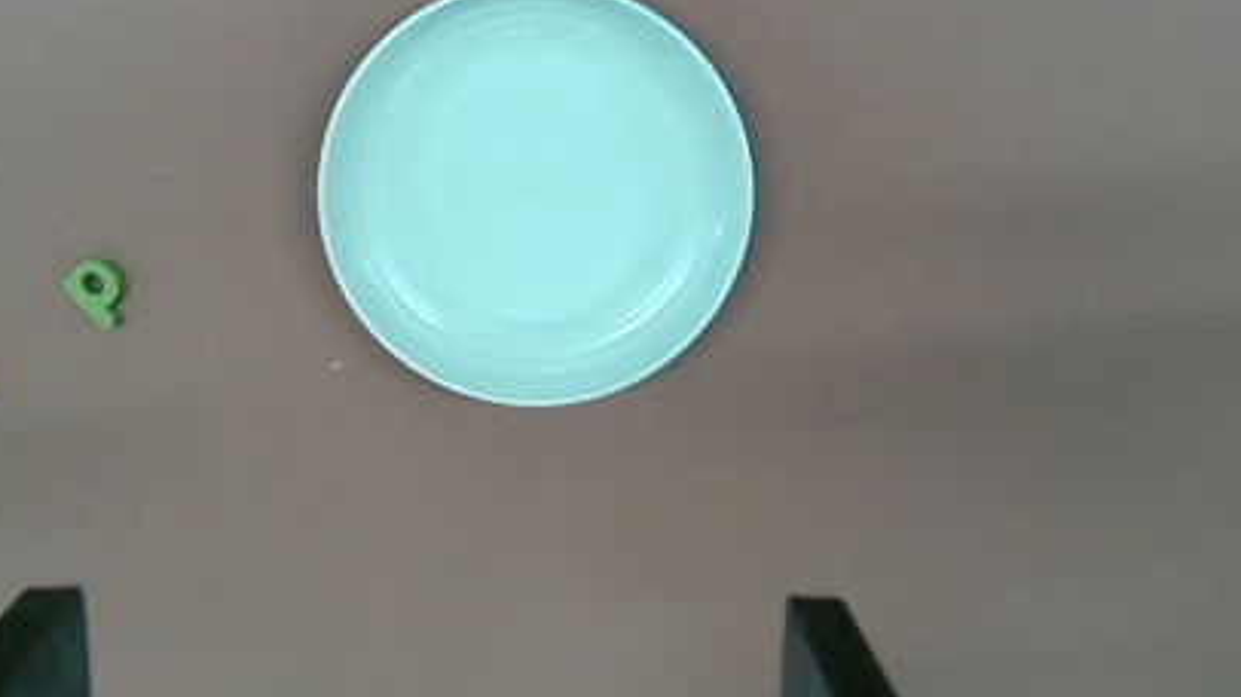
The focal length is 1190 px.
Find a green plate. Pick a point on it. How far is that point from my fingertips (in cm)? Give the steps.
Where the fingertips would meet: at (446, 621), depth ≈ 16.4 cm
Green plate: at (533, 191), depth ≈ 55.9 cm
Forward = object depth − fingertip depth = 55.9 − 16.4 = 39.5 cm
Right of the fingertips ≈ 1.5 cm
Down from the fingertips ≈ -6.0 cm
Distance = √(forward² + right² + down²) = √(39.5² + 1.5² + (-6.0)²) = 40.0 cm
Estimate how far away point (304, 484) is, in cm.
59.4
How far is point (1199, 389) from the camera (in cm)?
57.3
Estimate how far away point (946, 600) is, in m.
0.60
